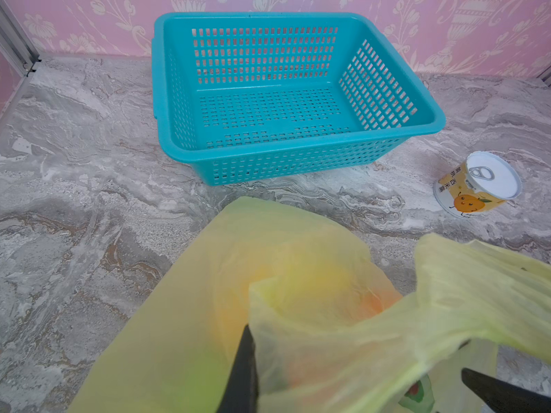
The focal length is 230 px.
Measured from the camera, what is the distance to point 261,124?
1.305ft

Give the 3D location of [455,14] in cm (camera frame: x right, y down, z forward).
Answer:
(35.7, -35.9, 48.5)

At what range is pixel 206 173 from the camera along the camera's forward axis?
278 mm

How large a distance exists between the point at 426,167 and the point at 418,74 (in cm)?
26.2

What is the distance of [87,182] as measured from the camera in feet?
0.984

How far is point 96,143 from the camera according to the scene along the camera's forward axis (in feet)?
1.082

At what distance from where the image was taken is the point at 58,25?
0.393 meters

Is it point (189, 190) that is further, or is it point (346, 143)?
point (189, 190)

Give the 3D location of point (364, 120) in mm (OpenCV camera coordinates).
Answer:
(152, -140, 414)

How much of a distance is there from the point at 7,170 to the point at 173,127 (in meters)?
0.259

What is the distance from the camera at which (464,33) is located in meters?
0.521

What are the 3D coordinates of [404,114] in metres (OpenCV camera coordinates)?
(0.187, -0.126, 0.352)

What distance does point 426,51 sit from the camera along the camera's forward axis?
54.5cm

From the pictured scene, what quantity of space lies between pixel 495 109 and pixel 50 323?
0.828 metres

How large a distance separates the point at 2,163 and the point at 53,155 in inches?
2.41

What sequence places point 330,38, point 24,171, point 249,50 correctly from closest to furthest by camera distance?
point 24,171
point 249,50
point 330,38

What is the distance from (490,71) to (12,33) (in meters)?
1.029

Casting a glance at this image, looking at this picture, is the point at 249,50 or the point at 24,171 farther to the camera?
the point at 249,50

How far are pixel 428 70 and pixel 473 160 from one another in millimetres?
348

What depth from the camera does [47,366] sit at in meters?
0.212

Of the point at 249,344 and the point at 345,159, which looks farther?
the point at 345,159

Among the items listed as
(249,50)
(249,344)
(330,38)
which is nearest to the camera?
(249,344)

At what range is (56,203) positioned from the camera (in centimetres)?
28.1
